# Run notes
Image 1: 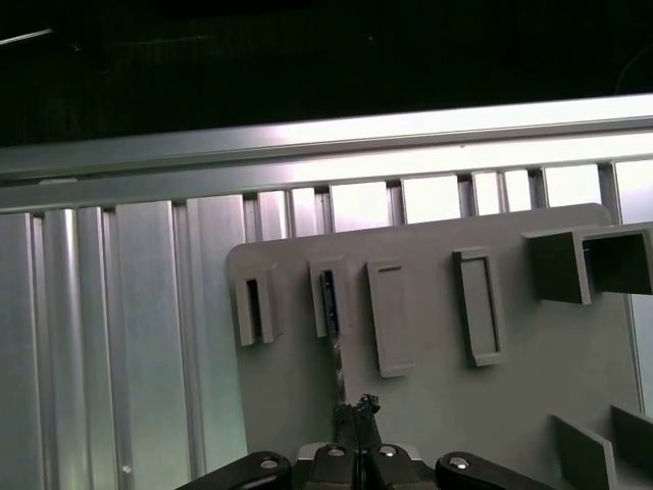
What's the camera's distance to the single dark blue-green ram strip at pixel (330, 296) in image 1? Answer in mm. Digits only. 192
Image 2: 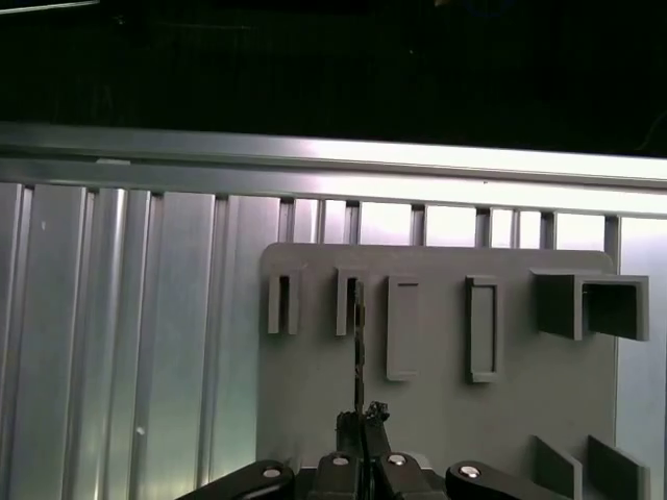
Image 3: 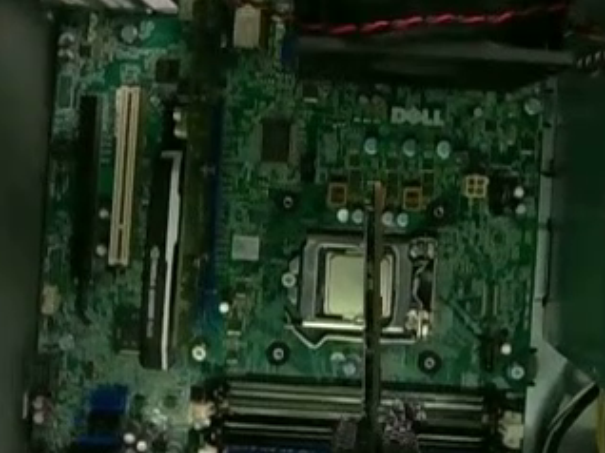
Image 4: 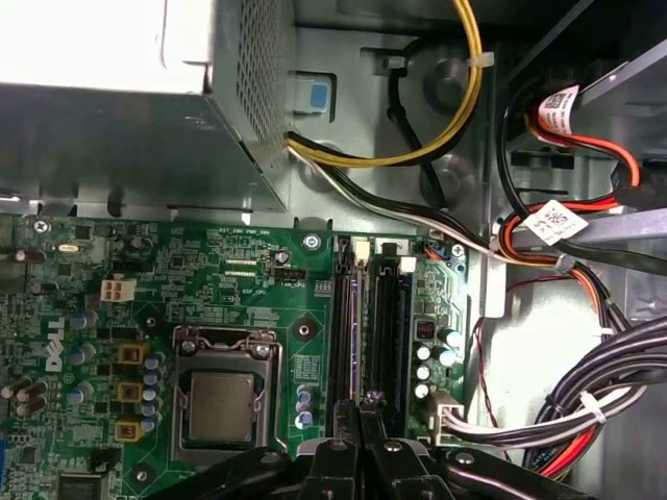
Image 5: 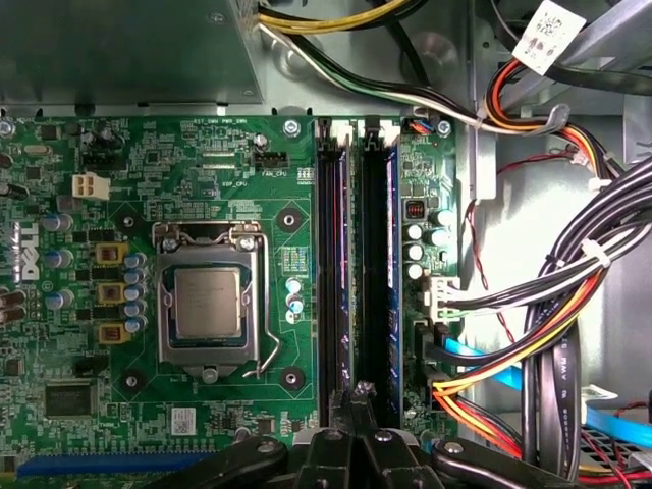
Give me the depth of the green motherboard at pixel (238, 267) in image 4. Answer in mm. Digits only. 204
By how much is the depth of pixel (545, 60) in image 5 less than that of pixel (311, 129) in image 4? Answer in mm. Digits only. 91
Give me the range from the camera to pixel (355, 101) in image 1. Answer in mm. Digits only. 952
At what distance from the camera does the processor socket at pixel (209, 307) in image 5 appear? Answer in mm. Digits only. 185
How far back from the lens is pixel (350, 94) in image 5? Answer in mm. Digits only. 200
